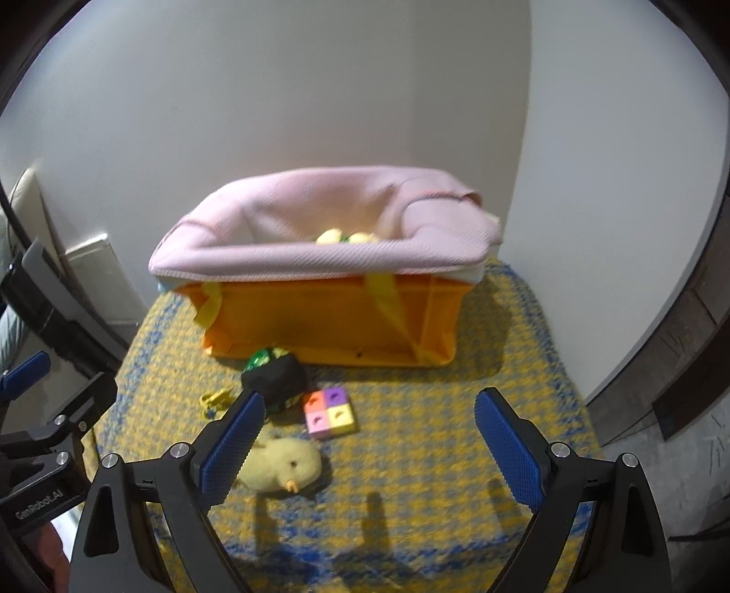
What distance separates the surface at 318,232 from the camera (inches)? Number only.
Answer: 13.8
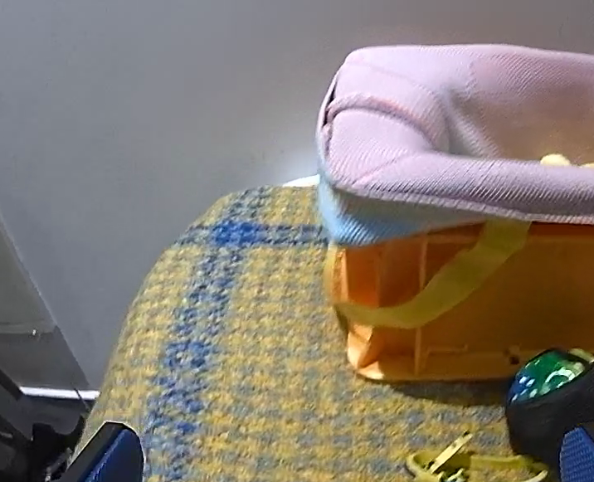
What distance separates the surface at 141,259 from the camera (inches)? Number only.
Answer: 24.7
